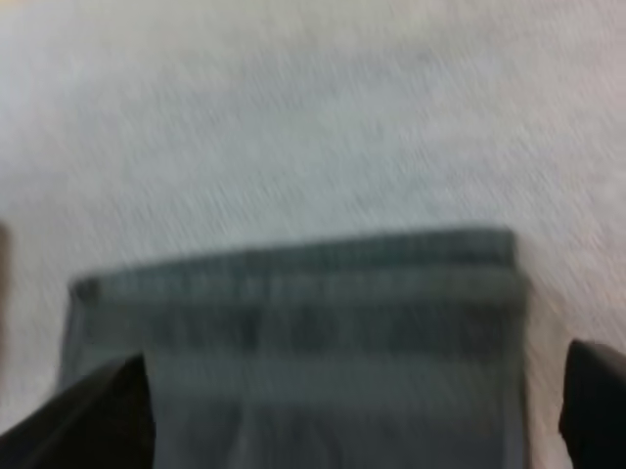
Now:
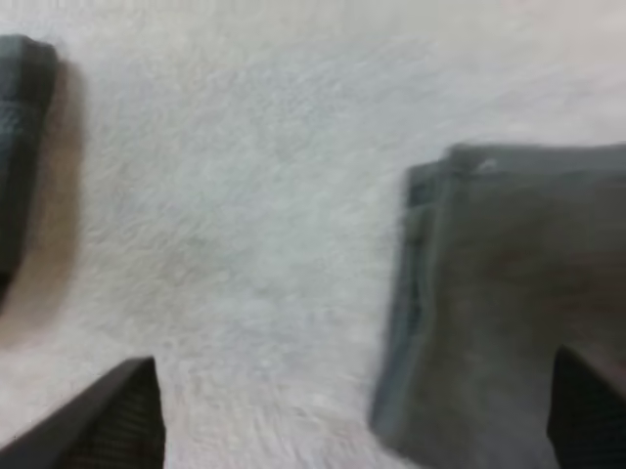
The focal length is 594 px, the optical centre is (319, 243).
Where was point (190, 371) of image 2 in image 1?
out of view
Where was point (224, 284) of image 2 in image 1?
hidden
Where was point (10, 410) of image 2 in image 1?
out of view
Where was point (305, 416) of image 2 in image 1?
out of view
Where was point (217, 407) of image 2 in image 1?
out of view
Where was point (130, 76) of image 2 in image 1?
[47, 212]
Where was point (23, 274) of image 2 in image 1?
out of view
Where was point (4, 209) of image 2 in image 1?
out of view
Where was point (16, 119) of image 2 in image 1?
out of view
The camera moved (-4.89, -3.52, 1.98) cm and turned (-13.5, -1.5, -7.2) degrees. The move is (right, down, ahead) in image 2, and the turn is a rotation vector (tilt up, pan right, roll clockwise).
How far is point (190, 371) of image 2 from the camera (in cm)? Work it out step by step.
In image 1: out of view, so can't triangulate
Estimated depth ≈ 34.9 cm
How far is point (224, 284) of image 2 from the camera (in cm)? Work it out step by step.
In image 1: hidden, so can't triangulate
Estimated depth ≈ 34.6 cm
